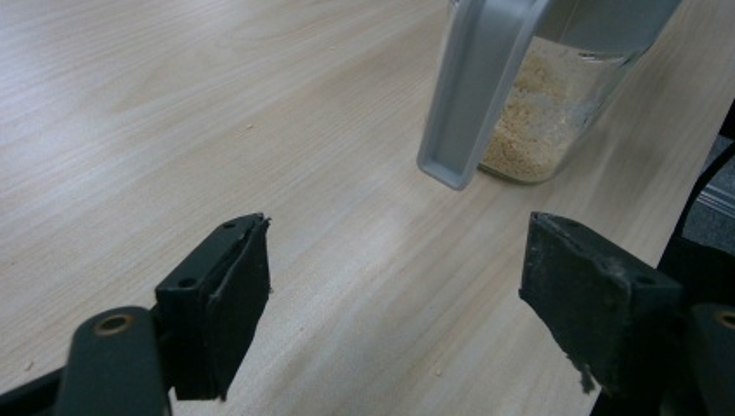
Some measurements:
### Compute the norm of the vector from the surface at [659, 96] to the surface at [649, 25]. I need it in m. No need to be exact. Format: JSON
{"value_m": 0.14}

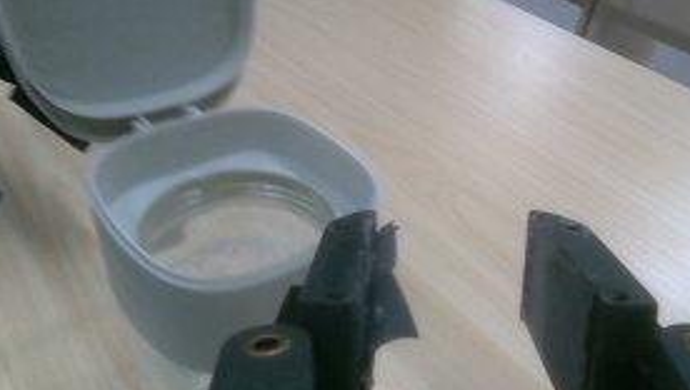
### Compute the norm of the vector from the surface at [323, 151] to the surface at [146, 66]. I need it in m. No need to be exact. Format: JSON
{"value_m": 0.06}

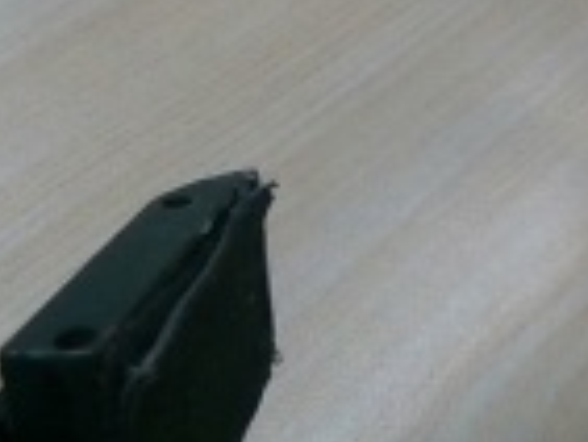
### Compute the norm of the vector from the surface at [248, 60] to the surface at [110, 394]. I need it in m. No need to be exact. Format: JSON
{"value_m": 0.12}

